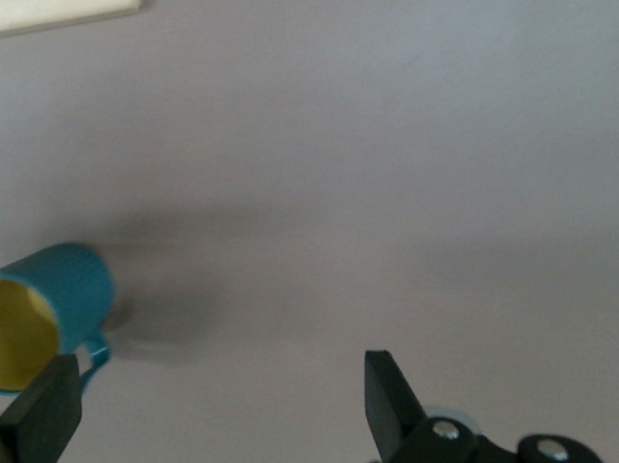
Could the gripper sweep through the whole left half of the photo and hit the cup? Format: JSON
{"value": "yes"}
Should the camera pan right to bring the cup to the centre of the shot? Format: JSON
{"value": "no"}
